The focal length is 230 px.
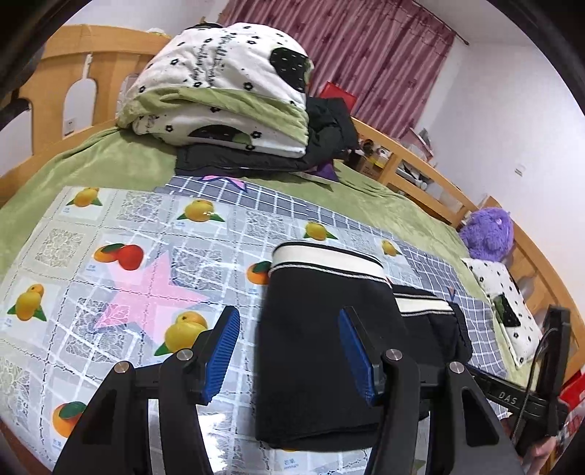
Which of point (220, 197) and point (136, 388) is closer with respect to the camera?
point (136, 388)

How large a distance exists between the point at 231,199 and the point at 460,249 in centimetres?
124.5

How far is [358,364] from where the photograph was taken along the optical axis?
80 millimetres

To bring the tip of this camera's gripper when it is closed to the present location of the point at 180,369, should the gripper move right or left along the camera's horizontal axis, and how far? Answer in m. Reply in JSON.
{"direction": "left", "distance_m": 0.038}

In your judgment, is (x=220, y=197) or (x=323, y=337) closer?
(x=323, y=337)

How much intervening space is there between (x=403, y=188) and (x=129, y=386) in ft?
4.305

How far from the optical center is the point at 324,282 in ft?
0.976

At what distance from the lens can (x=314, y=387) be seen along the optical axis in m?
0.193

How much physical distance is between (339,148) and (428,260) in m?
0.485

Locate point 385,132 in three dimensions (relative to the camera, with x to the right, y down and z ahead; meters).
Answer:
(1.075, -1.351, 2.081)

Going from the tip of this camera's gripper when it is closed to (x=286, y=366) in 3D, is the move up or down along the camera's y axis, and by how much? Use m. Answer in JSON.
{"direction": "down", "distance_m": 0.080}

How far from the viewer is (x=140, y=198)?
348mm

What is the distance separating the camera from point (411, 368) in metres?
0.064

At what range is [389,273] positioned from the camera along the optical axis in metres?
0.495

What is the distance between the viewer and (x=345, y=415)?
6.35 inches

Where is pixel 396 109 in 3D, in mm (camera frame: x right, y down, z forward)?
(1165, -1570, 1878)

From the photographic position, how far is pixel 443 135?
67.45 inches

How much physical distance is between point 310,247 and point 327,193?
426mm

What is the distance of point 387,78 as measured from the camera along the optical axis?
1.638m

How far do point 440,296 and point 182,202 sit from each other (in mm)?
664

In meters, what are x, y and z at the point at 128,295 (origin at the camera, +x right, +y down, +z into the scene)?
(-0.201, 0.052, 0.226)

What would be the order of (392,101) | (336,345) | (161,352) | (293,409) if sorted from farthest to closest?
(392,101), (336,345), (161,352), (293,409)

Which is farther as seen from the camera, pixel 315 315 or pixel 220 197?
pixel 220 197

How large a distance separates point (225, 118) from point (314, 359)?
21.87 inches

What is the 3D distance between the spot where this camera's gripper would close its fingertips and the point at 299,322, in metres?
0.131

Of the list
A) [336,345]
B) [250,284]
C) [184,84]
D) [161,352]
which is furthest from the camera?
[184,84]

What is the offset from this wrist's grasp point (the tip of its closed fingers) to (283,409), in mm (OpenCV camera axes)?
(-5, 107, 40)
